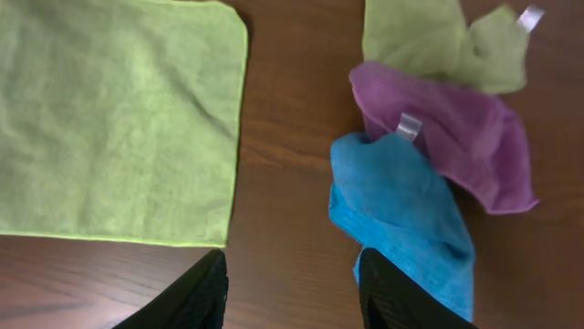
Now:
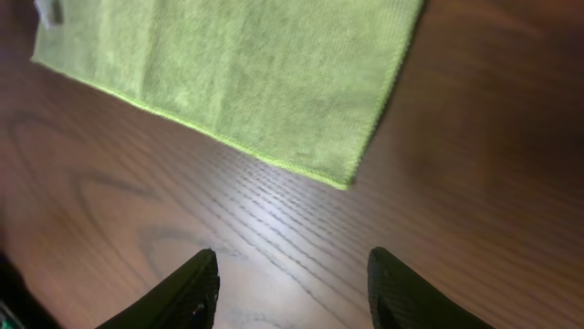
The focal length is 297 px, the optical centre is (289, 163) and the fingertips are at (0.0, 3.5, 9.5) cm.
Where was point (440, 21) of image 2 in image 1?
[246, 165]
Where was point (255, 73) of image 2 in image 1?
[162, 200]
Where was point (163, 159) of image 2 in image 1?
[95, 271]
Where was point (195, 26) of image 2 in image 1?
[117, 181]
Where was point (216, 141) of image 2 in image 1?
[143, 244]
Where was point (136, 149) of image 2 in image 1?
[66, 272]
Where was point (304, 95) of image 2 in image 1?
[193, 205]
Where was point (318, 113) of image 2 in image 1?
[202, 213]
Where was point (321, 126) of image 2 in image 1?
[206, 219]
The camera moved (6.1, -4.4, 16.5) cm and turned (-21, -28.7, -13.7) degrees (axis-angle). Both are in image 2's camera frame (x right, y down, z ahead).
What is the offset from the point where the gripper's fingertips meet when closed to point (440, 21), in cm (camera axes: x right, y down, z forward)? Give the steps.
Match in image 1: (246, 165)
Lens distortion: small, but the parallax is too slight for a reliable depth
Estimated depth ≈ 13.6 cm
Right of the camera = (x − centre x) × depth ÷ focal length = (440 − 289) × 13.6 ÷ 297 = 6.9 cm
Down from the camera = (y − centre y) × depth ÷ focal length = (21 − 163) × 13.6 ÷ 297 = -6.5 cm
From the fingertips = (right, down, depth) − fingertips = (6.9, -6.5, 13.6) − (0.0, 3.5, 9.5) = (6.9, -10.0, 4.1) cm
Between the fingers? no
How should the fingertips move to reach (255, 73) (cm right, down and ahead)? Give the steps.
Match in image 1: (162, 200)
Lens distortion: small
Corrected for the turn = (162, 200) rotated by (21, 28.7, 13.7) degrees = (325, 77)
Disparity in x = 325 − 255 = 70 px
Pixels from centre = 325 − 289 = 36 px
Depth = (focal length × move right − pixels from centre × move ahead) ÷ disparity = (297 × 6.1 − 36 × 16.5) ÷ 70 = (1811.7 − 594) ÷ 70 = 1217.7 ÷ 70 = 17.4 cm
Right of the camera = (x − centre x) × depth ÷ focal length = (255 − 289) × 17.4 ÷ 297 = -2.0 cm
Down from the camera = (y − centre y) × depth ÷ focal length = (73 − 163) × 17.4 ÷ 297 = -5.3 cm
From the fingertips = (right, down, depth) − fingertips = (-2.0, -5.3, 17.4) − (0.0, 3.5, 9.5) = (-2.0, -8.8, 7.9) cm
Between the fingers? no
